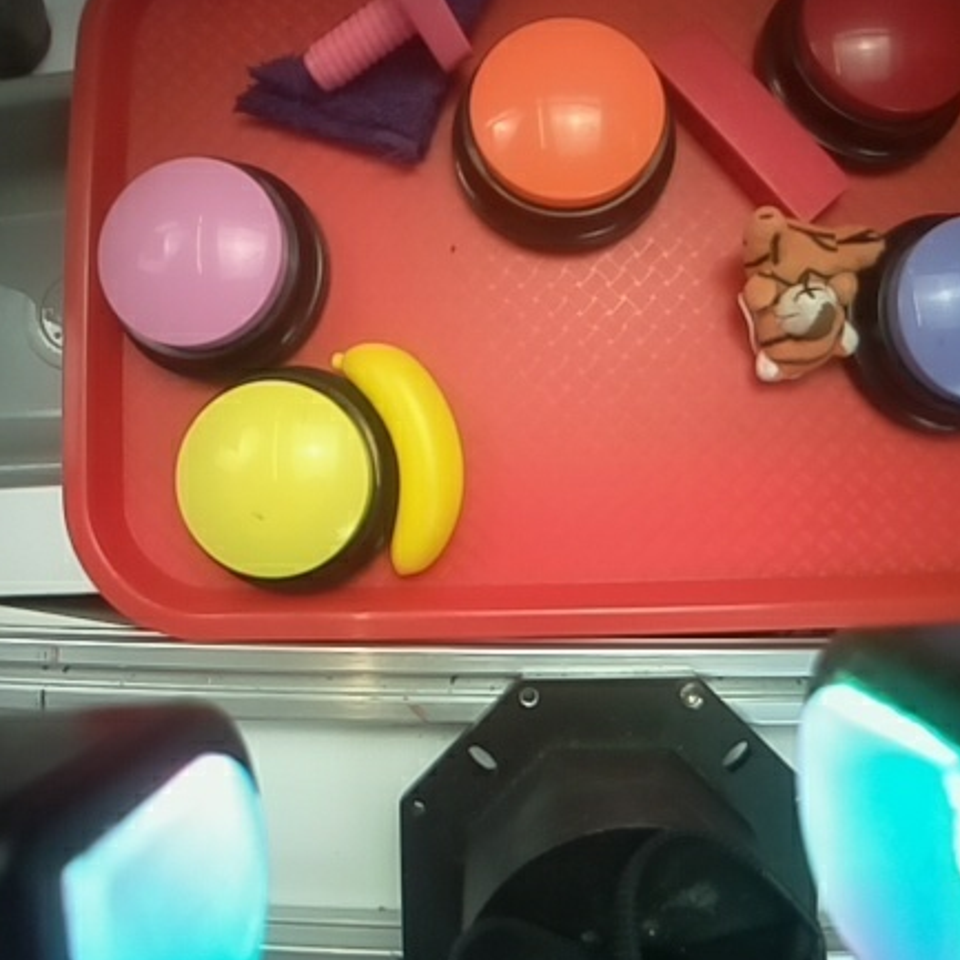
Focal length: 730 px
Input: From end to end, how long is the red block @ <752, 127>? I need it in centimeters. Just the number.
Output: 9.1
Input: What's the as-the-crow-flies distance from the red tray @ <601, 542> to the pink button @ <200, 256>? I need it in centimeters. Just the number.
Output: 18.4
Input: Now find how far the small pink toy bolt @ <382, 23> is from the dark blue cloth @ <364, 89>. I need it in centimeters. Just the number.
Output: 2.7
